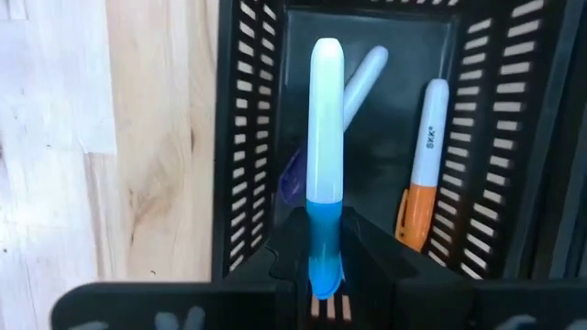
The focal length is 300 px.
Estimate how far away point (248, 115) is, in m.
0.12
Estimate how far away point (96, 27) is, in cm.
15.6
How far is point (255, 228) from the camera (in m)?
0.14
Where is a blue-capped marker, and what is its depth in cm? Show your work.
Pixel: (326, 65)
Edges: (324, 298), (325, 38)
Size in the image = sqrt((325 - 324)**2 + (298 - 38)**2) = 260 px
Physical size ~ 8.3 cm
Depth = focal length * physical size / size in the image = 300 * 8.3 / 260 = 9.6 cm
